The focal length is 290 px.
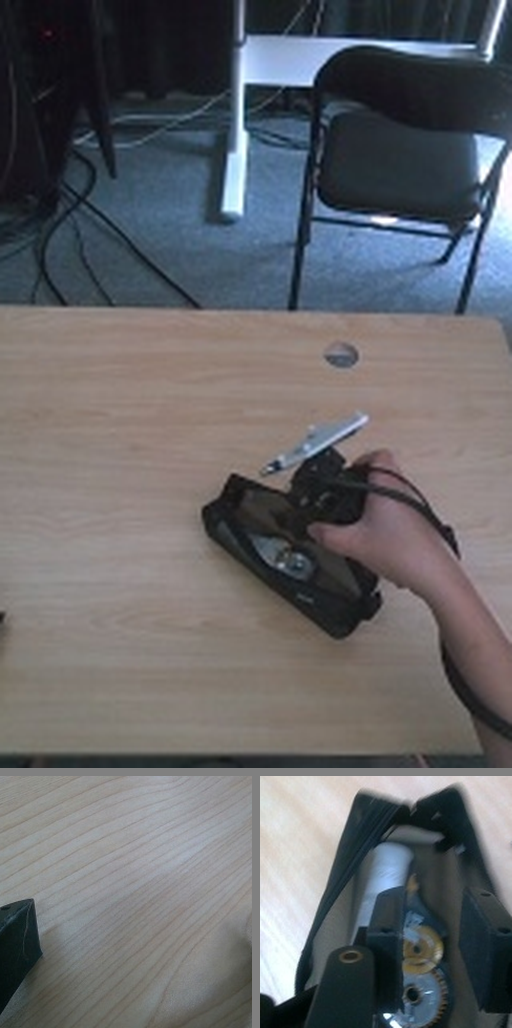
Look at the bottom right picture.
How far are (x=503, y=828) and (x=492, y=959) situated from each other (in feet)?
0.553

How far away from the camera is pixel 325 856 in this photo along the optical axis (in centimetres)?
21.9

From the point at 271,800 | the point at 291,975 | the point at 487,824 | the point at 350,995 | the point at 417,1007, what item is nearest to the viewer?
the point at 350,995

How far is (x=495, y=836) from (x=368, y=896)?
111mm

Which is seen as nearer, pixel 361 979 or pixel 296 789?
pixel 361 979

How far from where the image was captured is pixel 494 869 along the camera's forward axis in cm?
20.6

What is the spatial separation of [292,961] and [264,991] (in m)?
0.026

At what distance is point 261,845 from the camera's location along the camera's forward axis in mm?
226

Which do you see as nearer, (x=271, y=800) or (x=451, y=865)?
(x=451, y=865)

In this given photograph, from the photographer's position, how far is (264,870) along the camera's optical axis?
22.0 centimetres

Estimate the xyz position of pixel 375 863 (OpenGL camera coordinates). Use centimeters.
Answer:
(-0.6, 2.5, -18.4)

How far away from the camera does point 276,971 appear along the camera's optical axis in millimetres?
197

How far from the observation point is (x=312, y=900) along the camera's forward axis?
210 mm

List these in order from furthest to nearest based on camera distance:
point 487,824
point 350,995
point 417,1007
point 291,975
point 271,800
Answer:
point 271,800 > point 487,824 > point 291,975 > point 417,1007 > point 350,995

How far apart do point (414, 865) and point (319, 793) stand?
0.100 meters

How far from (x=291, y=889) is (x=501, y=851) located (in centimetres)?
15.8

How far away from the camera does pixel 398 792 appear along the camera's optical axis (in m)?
0.231

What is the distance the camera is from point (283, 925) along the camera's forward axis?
206 millimetres

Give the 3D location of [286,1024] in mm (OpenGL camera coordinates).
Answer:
(-22, -27, -64)

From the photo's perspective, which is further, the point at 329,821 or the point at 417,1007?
the point at 329,821

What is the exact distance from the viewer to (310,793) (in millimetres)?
236

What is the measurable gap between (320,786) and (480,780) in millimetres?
131

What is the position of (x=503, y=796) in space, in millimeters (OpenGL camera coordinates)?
(94, 84, -223)
